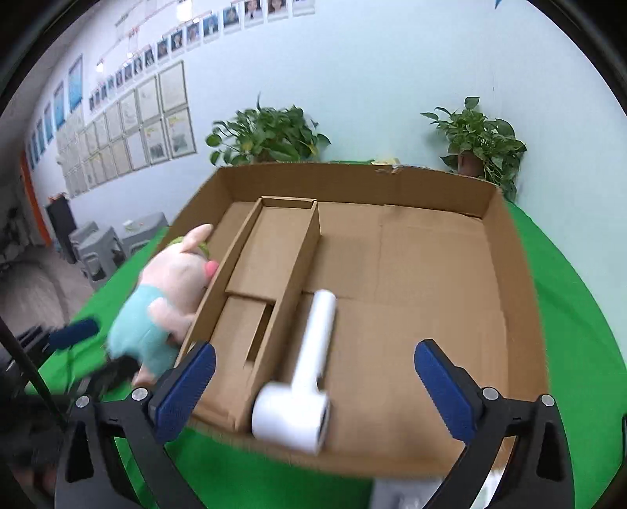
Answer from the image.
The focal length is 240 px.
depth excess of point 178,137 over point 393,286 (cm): 93.8
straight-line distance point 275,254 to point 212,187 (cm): 19.0
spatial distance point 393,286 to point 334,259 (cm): 7.5
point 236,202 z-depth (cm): 37.1
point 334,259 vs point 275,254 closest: point 275,254
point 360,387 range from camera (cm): 18.8
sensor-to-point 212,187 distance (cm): 33.1
